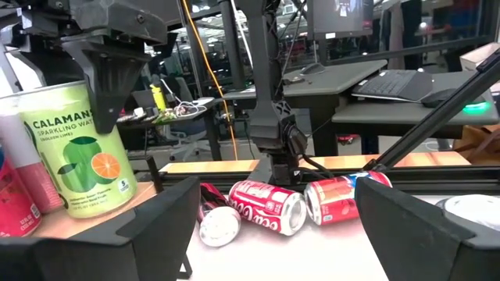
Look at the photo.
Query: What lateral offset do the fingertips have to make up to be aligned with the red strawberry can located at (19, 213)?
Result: Left by 21.1 cm
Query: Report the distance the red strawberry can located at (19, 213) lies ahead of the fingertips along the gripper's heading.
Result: 8.5 cm
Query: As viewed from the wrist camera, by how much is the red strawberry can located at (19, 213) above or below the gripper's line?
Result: Down by 7.6 cm
